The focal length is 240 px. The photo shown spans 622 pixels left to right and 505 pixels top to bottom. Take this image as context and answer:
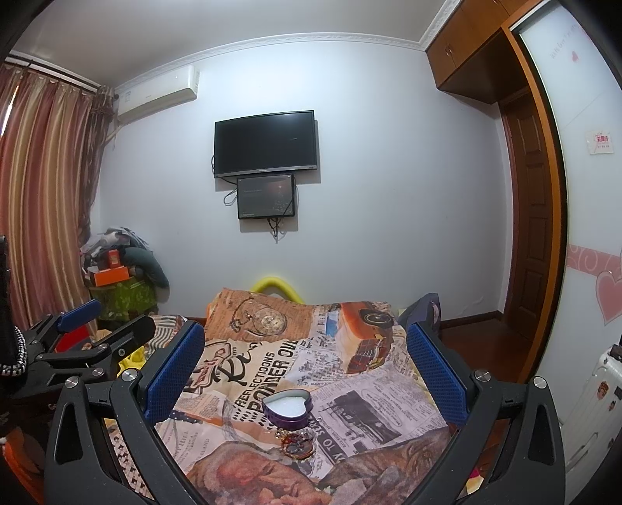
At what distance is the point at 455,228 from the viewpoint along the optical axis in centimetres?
159.5

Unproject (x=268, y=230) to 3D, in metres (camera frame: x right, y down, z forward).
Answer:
(-0.243, -0.183, 1.663)

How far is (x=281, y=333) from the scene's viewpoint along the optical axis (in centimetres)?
83.0

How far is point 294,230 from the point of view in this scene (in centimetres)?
165.5

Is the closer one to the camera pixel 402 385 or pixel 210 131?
pixel 402 385

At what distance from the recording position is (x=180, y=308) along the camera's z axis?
1.793 meters

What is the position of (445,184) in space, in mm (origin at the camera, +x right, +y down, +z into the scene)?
(1081, -553, 1543)

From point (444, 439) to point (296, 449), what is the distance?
26.2 cm

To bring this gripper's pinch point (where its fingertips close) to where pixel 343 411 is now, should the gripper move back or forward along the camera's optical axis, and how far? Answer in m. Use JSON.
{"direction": "forward", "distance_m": 0.273}

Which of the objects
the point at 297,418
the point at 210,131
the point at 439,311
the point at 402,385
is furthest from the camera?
the point at 210,131

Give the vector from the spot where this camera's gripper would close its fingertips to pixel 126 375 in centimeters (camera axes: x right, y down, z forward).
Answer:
(-6.6, 0.7, -6.7)

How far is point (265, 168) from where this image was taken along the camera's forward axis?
1.523 metres

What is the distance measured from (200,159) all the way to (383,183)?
4.488ft

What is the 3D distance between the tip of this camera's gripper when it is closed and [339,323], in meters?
0.844

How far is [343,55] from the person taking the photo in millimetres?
1400

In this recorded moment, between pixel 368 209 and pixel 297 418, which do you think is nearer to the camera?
pixel 297 418

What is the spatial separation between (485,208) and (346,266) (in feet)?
4.296

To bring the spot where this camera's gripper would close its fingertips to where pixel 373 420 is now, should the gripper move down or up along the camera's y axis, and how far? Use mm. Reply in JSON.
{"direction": "down", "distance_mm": 273}

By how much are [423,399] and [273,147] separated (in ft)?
5.197

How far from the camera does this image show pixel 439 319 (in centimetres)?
143.0

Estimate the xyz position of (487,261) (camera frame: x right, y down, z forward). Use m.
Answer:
(1.580, 0.042, 1.623)

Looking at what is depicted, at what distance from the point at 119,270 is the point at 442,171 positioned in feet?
8.074

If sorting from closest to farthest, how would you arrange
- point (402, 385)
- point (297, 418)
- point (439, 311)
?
1. point (297, 418)
2. point (402, 385)
3. point (439, 311)

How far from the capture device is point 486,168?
4.890ft

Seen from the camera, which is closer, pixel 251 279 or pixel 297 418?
pixel 297 418

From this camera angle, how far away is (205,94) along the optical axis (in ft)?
4.913

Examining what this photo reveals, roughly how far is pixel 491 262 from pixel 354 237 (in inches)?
51.12
